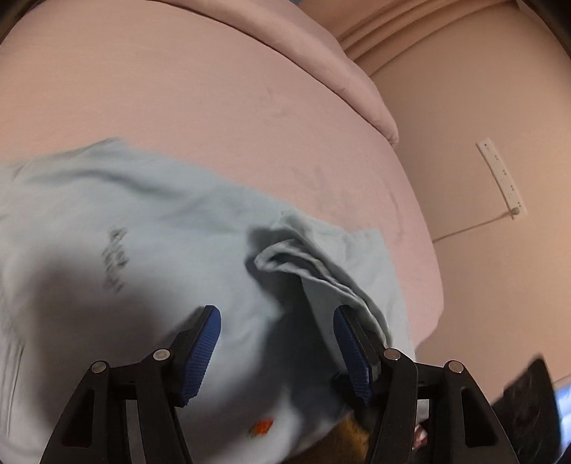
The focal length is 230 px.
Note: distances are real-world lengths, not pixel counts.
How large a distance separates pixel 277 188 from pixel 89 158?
152mm

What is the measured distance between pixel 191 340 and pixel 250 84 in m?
0.294

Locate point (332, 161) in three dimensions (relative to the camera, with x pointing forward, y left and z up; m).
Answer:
(0.299, -0.063, 0.095)

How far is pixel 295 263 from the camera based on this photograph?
0.136 m

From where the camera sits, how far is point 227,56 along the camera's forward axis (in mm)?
257

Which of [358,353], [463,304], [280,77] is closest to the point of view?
[358,353]

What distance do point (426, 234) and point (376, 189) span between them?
0.268 metres

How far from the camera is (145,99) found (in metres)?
0.142

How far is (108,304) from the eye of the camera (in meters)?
0.081

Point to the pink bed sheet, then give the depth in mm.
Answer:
(206, 105), 188 mm

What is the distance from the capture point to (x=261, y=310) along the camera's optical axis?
5.33 inches

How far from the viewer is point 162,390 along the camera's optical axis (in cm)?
4.8

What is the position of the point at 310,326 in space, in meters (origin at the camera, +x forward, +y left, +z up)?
(0.149, -0.017, -0.064)

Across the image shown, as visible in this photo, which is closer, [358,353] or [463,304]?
[358,353]

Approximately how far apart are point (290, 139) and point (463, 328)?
1.068 meters

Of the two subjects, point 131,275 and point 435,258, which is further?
point 435,258

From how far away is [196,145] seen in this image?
16.1 centimetres

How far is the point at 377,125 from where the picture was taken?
23.64 inches

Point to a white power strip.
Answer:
[501,180]
